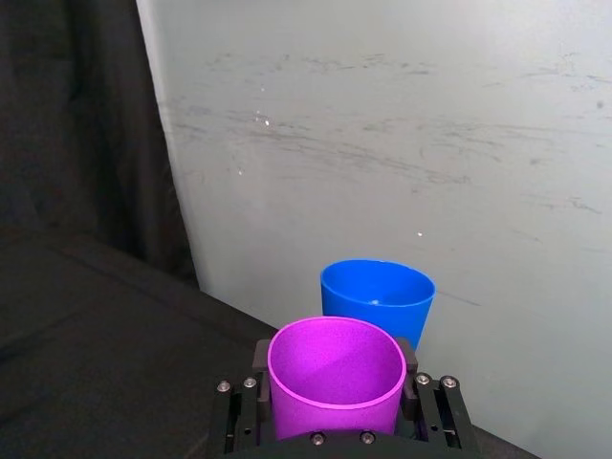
camera range to the spot at <562, 234> (centimeters) ... 46.6
the spot at <129, 32> distance from viewpoint (centimeters) ... 74.8
the spot at <389, 169> z distance from camera (centimeters) ... 58.3
closer one (the spot at <412, 336>, the spot at <359, 378>) ... spot at <359, 378>
Distance (the spot at <389, 169>, the spot at <448, 50>) (centimeters) ... 18.1
the spot at <469, 112> z-depth (centimeters) ... 48.6
depth at the spot at <448, 50> (centimeters) ... 47.6
